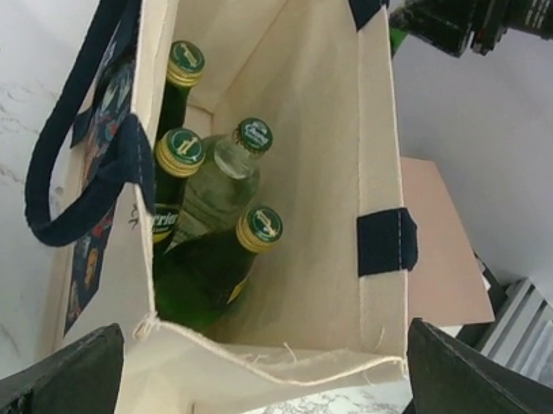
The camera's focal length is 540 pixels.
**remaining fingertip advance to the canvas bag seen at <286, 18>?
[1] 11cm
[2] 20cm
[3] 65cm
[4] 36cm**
[4]

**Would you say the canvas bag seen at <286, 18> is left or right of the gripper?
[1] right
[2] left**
[1]

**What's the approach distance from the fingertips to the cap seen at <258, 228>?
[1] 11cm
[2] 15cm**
[2]

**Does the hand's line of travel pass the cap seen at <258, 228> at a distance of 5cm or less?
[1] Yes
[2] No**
[2]

